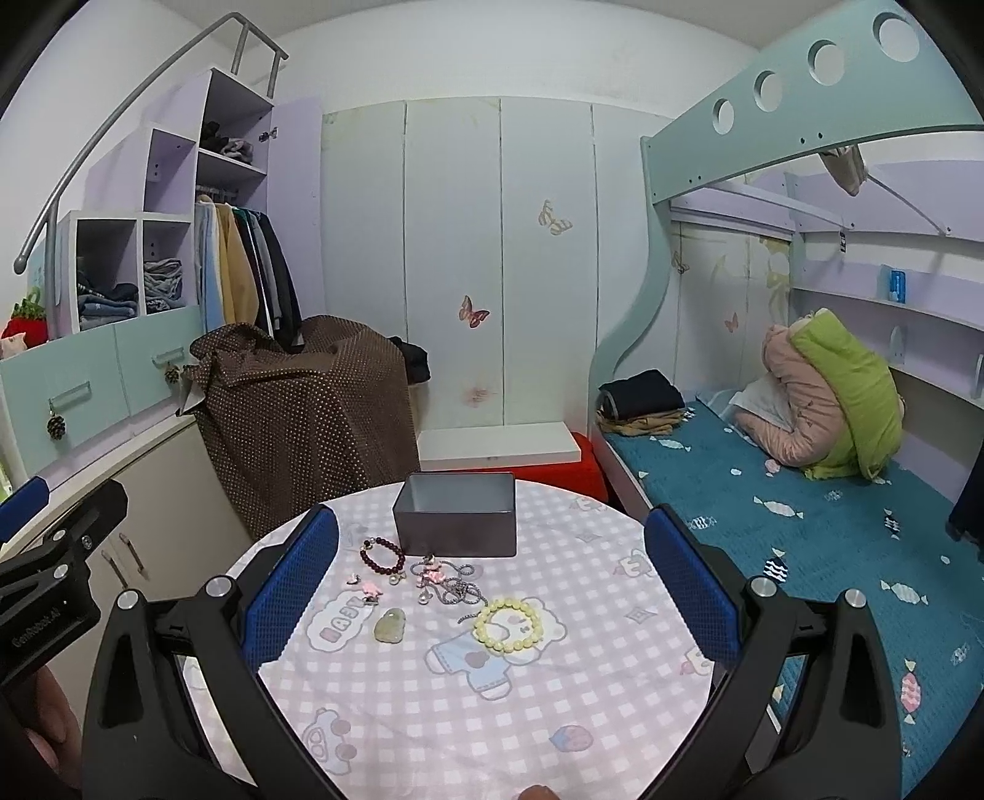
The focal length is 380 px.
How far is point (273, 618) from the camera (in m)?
0.064
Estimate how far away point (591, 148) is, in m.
1.298
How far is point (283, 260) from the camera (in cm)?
124.8
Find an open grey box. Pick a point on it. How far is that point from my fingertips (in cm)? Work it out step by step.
Where the fingertips would meet: at (494, 505), depth ≈ 12.9 cm
Open grey box: at (456, 516), depth ≈ 41.1 cm
Forward = object depth - fingertip depth = 41.1 - 12.9 = 28.2 cm
Right of the fingertips ≈ -4.1 cm
Down from the fingertips ≈ 9.2 cm
Straight-line distance = √(forward² + right² + down²) = √(28.2² + (-4.1)² + 9.2²) = 29.9 cm
